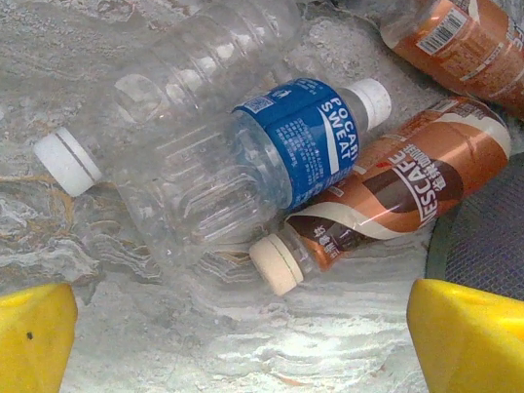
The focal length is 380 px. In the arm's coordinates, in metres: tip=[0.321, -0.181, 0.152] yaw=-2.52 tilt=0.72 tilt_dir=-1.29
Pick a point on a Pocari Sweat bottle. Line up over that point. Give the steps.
Pocari Sweat bottle: at (292, 143)
Where the gripper would land: (174, 270)
Error right in the picture ≈ 0.048 m
Error up in the picture ≈ 0.062 m
Picture right, in the arm's axes = (cos(yaw), sin(yaw)) = (cos(-2.52), sin(-2.52)) = (-0.813, -0.582)
Picture up, in the arm's axes = (-sin(yaw), cos(yaw)) = (0.582, -0.813)
Move = error right × picture right + error up × picture up = 0.048 × (-0.813, -0.582) + 0.062 × (0.582, -0.813) = (-0.003, -0.078) m
New position = tip + move = (0.321, -0.181) + (-0.003, -0.078) = (0.318, -0.259) m
Distance to move = √((-0.003)² + (-0.078)²) = 0.078 m
Lined up before moving (within 0.02 m)? 0.078 ≥ 0.02, so no
